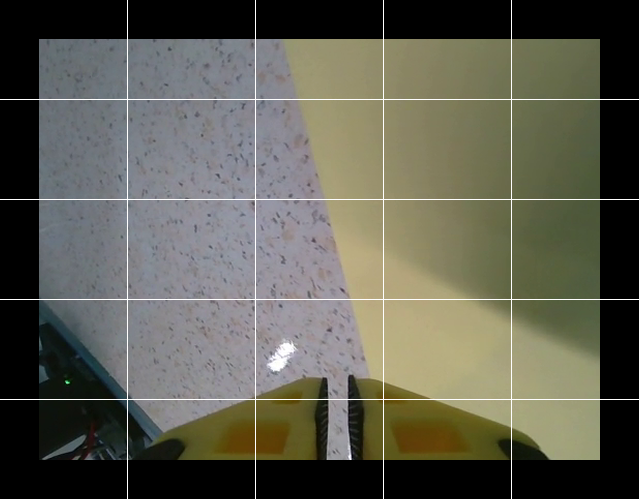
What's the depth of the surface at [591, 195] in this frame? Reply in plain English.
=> It's 3.4 in away.
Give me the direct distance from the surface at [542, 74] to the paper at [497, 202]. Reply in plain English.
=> roughly 1.2 in
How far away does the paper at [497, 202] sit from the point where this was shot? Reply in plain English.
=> 4.0 in, roughly.
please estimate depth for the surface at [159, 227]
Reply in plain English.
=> The camera is 8.7 in from the surface at [159, 227].
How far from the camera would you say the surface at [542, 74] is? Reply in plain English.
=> Roughly 3.4 in from the viewpoint.
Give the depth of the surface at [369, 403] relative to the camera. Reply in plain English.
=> About 2.9 in from the camera.
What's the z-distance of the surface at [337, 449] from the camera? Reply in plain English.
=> It's roughly 6.8 in from the lens.
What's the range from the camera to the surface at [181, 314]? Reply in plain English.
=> Approximately 9.2 in.
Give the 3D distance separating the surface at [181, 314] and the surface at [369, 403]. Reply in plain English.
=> Around 7.1 in.
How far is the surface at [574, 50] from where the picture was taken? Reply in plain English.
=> Roughly 3.2 in.
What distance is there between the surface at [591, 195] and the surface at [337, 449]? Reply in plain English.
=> Straight line: 5.5 in.
